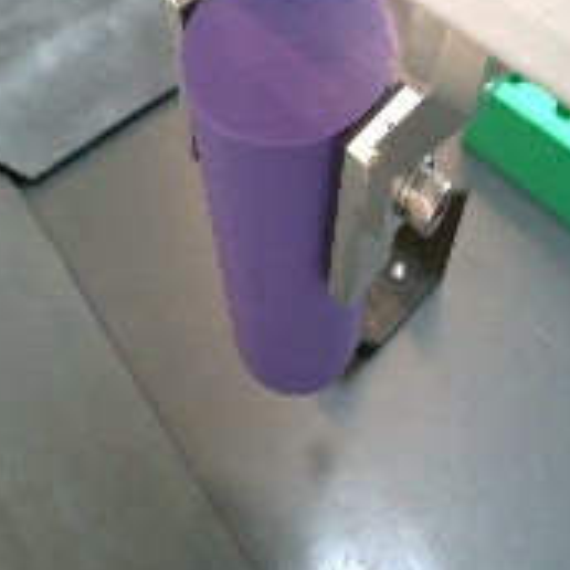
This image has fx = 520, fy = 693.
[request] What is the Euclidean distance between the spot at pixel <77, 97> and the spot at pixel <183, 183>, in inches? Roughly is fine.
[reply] 5 inches
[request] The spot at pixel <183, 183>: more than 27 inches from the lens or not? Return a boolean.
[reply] false
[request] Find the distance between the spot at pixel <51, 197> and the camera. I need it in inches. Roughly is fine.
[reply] 18 inches
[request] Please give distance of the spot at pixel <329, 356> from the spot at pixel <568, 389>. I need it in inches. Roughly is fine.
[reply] 11 inches
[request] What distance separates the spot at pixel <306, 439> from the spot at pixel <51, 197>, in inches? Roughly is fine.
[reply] 11 inches
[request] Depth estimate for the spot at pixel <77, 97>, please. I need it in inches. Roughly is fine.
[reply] 19 inches
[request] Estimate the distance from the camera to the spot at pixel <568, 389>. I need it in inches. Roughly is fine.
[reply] 15 inches
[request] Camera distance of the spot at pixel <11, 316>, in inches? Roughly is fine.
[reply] 13 inches
